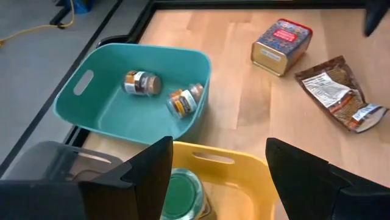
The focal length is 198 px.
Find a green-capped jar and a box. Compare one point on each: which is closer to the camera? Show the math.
Green-capped jar: at (179, 192), depth: about 16.3 cm
Box: at (282, 45), depth: about 31.5 cm
Compare the depths: 16.3 < 31.5
Answer: green-capped jar
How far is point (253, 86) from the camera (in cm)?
34.0
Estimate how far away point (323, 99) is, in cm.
29.6
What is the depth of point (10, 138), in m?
1.447
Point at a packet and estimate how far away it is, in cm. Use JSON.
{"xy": [341, 91], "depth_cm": 28.8}
